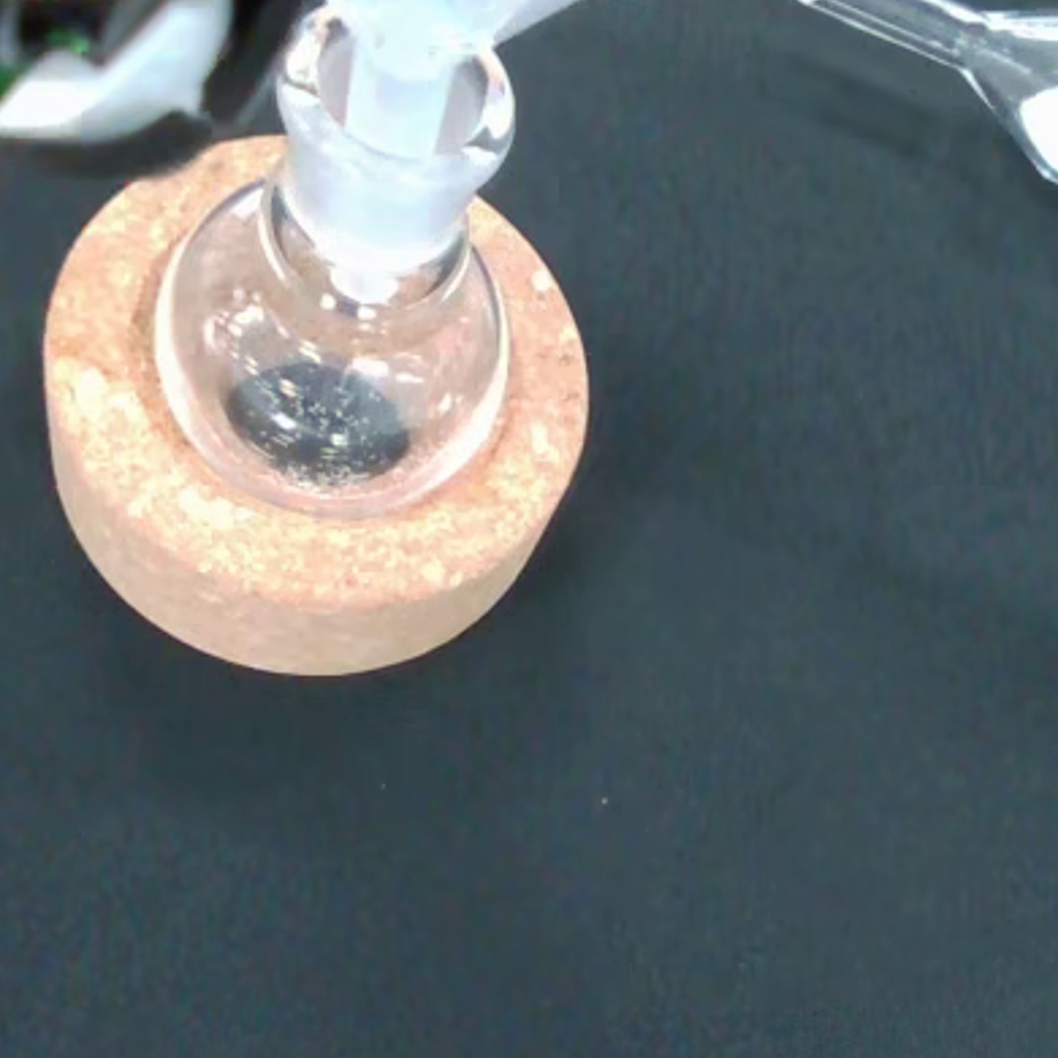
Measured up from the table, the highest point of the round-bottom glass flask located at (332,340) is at 90 millimetres.
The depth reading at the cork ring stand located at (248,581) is 224 millimetres.
